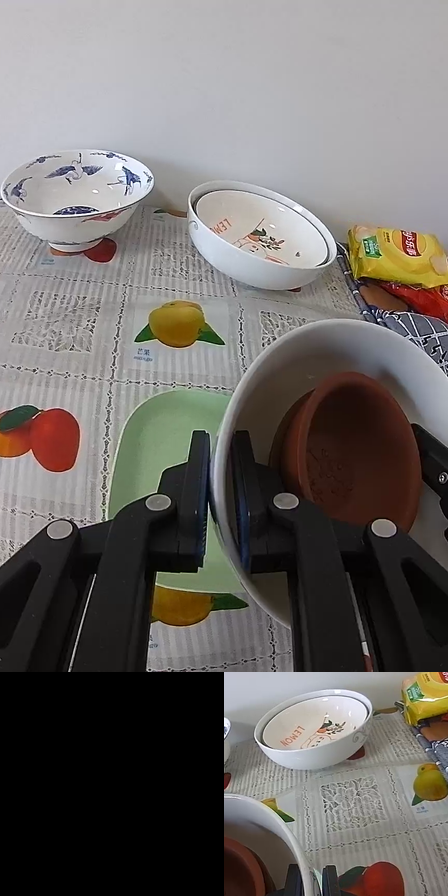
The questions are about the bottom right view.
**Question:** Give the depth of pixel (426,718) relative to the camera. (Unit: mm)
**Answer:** Roughly 426 millimetres.

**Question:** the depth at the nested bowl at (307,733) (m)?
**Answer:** Roughly 0.448 metres.

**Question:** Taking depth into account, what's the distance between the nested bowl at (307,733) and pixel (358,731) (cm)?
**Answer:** Roughly 14.6 centimetres.

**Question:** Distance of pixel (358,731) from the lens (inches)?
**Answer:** Roughly 13.0 inches.

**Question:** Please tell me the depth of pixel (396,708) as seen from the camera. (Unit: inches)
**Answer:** Roughly 19.3 inches.

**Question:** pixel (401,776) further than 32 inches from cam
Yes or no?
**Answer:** No.

